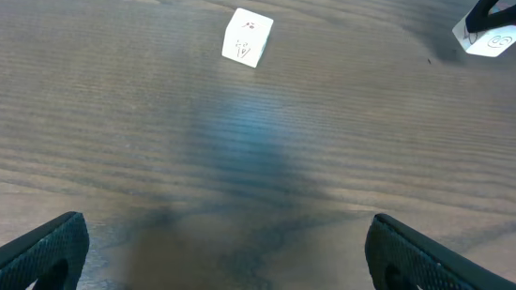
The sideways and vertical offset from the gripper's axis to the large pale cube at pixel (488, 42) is 20.9 cm to the right and 2.3 cm up.
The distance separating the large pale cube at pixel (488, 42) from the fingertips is 27.1 cm.
